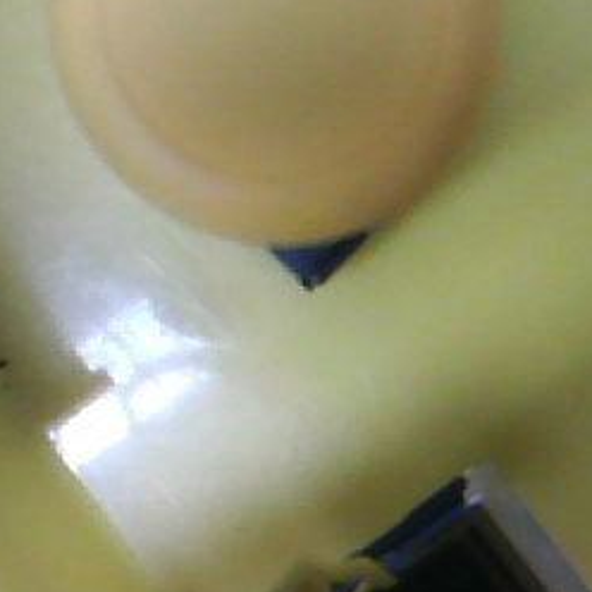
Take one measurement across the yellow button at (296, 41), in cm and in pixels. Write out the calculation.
Real size ≈ 3.9 cm
Edge pixels: (58, 41), (495, 41)
Size in the image = 495 - 58 = 437 px
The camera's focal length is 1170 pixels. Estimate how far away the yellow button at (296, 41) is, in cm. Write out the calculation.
Depth = focal length × real size / size in the image = 1170 × 3.9 / 437 = 10.4 cm
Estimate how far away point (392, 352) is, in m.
0.182
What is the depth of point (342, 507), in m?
0.183
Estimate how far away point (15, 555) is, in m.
0.161
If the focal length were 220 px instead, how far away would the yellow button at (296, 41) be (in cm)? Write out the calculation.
Depth = focal length × real size / size in the image = 220 × 3.9 / 437 = 2.0 cm
